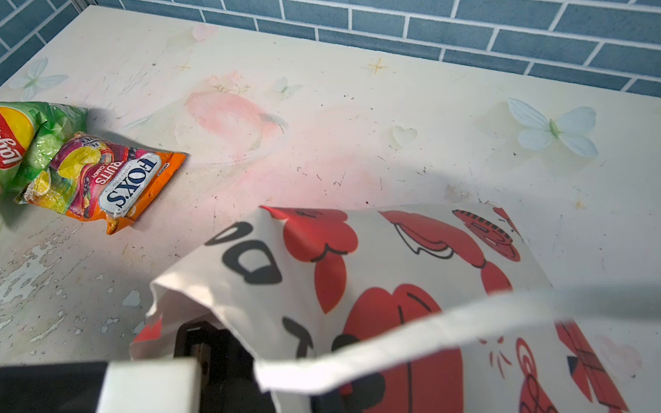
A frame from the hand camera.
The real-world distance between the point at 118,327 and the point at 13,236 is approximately 8.4 inches.
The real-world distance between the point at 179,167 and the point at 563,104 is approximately 20.5 inches.
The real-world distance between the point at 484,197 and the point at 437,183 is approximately 2.1 inches.
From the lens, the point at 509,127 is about 16.6 inches away.
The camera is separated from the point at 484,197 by 14.9 inches.
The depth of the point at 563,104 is 17.2 inches.
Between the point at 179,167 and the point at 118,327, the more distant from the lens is the point at 179,167.
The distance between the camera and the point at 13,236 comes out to 14.9 inches.
